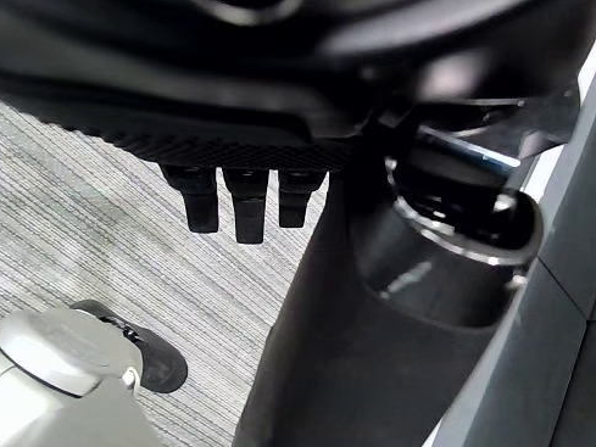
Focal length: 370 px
Tell me which of the spot at [56, 44] and the spot at [148, 200] is more distant from the lens. Reply in plain English.
Given the spot at [56, 44] and the spot at [148, 200], the farther one from the lens is the spot at [148, 200].
What depth would a depth sensor at the camera report for the spot at [338, 174]? Reply in plain English.
In camera coordinates, the spot at [338, 174] has a depth of 0.081 m.
depth from camera for the spot at [161, 199]
Reply in plain English.
Looking through the camera, the spot at [161, 199] is about 0.560 m away.
In this photo, does the spot at [491, 163] lie less than 0.03 m from the point the shot was taken from?
no
Quick one: depth of the spot at [101, 96]? Reply in plain English.
The spot at [101, 96] is at a depth of 0.053 m.
From the spot at [56, 44], how far is the spot at [338, 174]? Reply in plain English.
Going straight from the spot at [56, 44] to the spot at [338, 174] covers 0.053 m.
Range to the spot at [340, 138]? Reply in plain English.
From the look of it, the spot at [340, 138] is 0.066 m from the camera.
